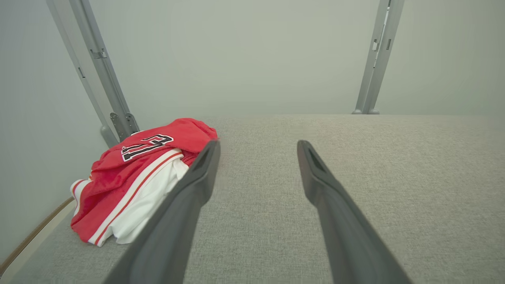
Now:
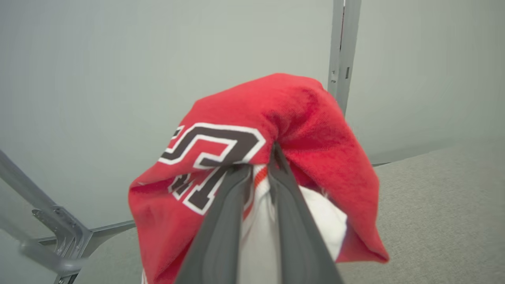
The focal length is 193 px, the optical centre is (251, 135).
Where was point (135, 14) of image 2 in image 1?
out of view
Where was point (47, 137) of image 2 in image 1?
[143, 53]
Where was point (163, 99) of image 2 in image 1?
[233, 39]
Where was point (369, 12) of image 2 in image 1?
out of view
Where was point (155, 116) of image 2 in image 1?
[223, 52]
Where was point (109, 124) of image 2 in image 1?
[189, 52]
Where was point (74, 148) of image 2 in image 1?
[158, 67]
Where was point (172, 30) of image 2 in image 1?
out of view
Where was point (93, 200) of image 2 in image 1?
[157, 117]
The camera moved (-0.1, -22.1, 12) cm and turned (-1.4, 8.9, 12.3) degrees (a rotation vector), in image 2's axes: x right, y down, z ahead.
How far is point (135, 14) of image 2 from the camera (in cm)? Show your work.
Match in image 1: out of view, so can't triangulate
Depth ≈ 40.4 cm
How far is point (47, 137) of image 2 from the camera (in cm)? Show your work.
Match in image 1: (143, 53)
Lens distortion: too large to triangulate
Depth ≈ 50.0 cm
